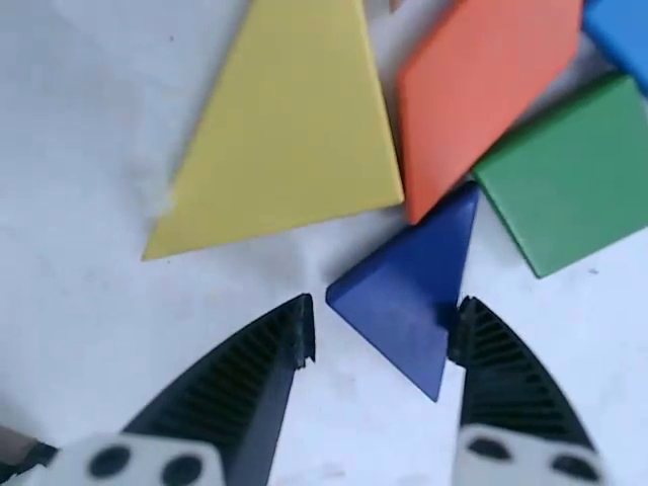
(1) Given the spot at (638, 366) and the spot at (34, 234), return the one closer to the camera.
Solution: the spot at (34, 234)
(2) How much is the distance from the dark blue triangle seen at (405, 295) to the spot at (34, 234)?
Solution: 110 millimetres
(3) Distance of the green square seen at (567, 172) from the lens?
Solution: 119 millimetres
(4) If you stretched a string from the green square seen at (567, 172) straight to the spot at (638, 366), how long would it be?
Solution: 85 millimetres
